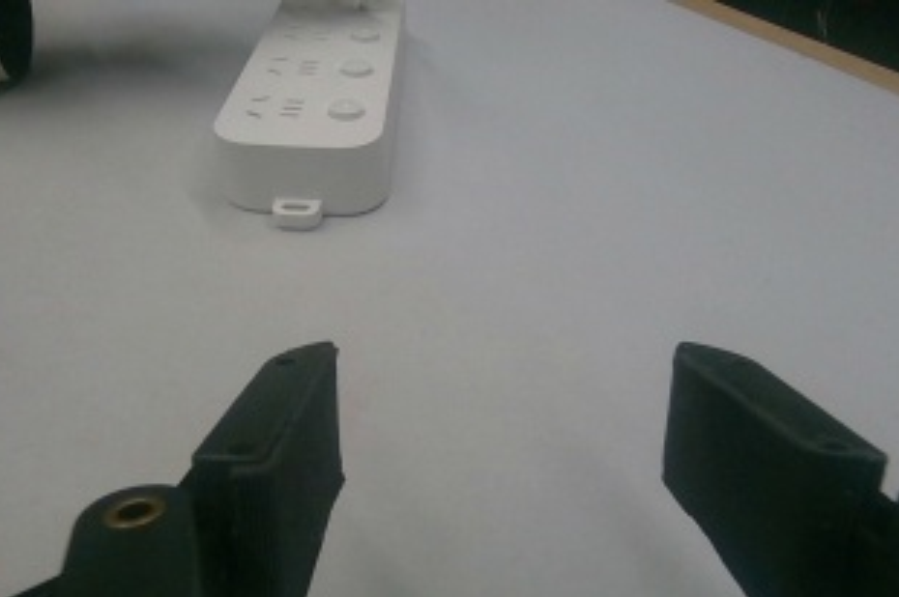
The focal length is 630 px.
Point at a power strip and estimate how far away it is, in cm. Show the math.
Position in the image: (305, 128)
Edges: (218, 114), (392, 114)
Span in the image = 392 − 218 = 174 px
Actual span ≈ 7.0 cm
Distance = focal length × actual span / span in the image = 630 × 7.0 / 174 = 25.3 cm
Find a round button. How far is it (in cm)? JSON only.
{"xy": [346, 108], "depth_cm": 25.8}
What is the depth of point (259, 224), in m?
0.252
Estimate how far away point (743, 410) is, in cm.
8.3
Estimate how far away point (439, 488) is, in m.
0.174
